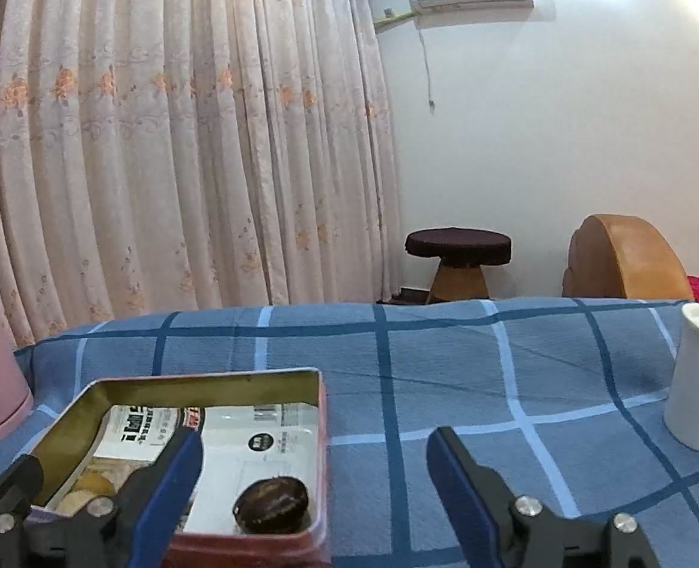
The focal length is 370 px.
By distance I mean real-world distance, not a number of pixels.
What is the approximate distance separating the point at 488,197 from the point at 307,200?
1272mm

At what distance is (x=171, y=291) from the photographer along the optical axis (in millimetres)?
1149

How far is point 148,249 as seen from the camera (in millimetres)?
1078

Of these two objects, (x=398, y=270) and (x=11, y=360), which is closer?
(x=11, y=360)

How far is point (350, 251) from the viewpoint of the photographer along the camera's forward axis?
2124mm

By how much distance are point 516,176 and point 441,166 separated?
511 mm

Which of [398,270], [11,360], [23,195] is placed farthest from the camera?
[398,270]

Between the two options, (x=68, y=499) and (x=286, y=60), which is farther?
(x=286, y=60)

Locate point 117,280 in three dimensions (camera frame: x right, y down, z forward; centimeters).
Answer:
(-70.5, -3.2, 97.2)

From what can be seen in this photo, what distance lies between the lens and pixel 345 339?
0.310m

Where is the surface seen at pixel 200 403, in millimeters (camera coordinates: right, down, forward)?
(-119, 94, 267)

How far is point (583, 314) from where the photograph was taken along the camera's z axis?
1.000 feet

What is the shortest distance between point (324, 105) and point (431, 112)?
84.0 cm

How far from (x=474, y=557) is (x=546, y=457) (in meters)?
0.189

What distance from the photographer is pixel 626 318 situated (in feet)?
0.975

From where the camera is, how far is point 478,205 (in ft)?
7.646

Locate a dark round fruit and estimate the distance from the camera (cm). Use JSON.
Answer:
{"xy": [272, 506], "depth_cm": 15.6}

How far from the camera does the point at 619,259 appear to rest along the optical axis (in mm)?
959
